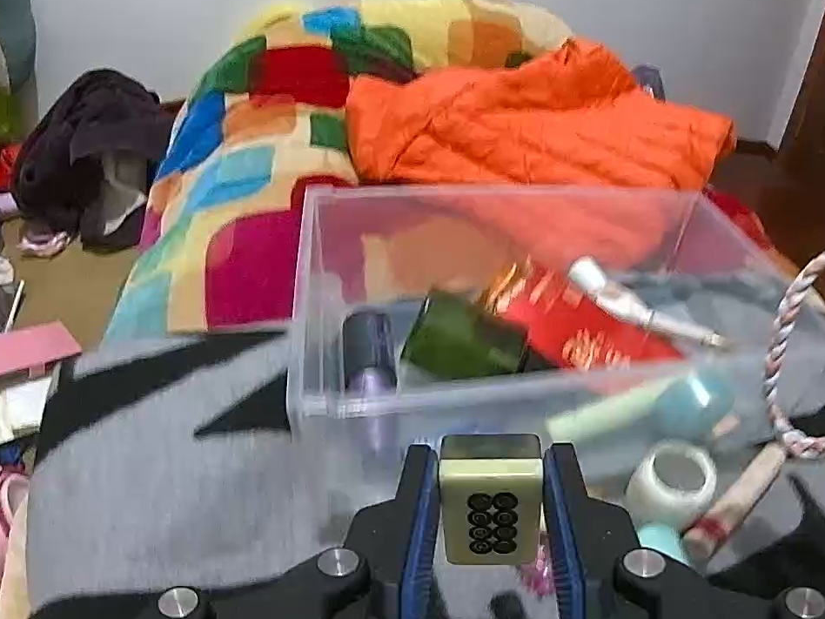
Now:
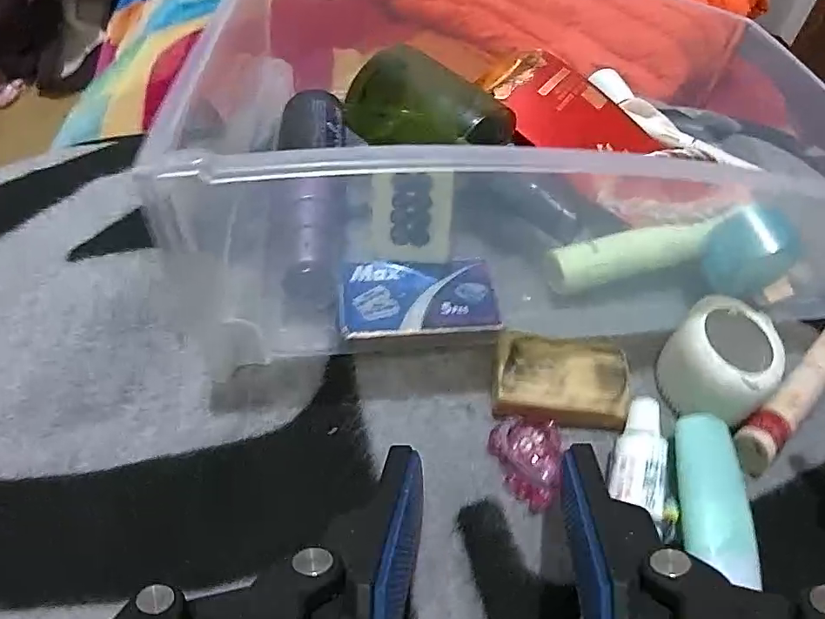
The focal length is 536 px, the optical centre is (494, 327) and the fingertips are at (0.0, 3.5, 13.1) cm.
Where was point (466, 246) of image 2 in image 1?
[488, 428]
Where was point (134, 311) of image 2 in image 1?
[255, 477]
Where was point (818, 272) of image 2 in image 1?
[757, 405]
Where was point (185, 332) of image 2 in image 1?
[293, 489]
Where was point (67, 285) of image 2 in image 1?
[197, 457]
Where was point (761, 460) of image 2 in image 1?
[703, 554]
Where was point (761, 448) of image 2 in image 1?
[701, 546]
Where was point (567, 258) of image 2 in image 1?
[557, 425]
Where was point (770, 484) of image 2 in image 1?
[714, 569]
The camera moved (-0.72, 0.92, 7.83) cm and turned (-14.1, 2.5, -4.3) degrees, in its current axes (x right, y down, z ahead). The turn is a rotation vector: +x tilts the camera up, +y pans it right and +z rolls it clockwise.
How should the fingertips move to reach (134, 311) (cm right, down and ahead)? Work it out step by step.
Same point in image 1: (255, 477)
Lens distortion: too large to triangulate
Depth ≈ 13.8 cm
Right of the camera ≈ -11.1 cm
Down from the camera ≈ -0.5 cm
From the fingertips = (right, down, depth) − fingertips = (-11.1, -0.5, 13.8) − (0.0, 3.5, 13.1) = (-11.1, -4.0, 0.7) cm
Between the fingers? no
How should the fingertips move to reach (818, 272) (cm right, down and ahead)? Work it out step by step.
Same point in image 1: (757, 405)
Lens distortion: too large to triangulate
Depth ≈ 17.4 cm
Right of the camera ≈ 12.2 cm
Down from the camera ≈ -2.1 cm
From the fingertips = (right, down, depth) − fingertips = (12.2, -2.1, 17.4) − (0.0, 3.5, 13.1) = (12.2, -5.6, 4.3) cm
Between the fingers? no
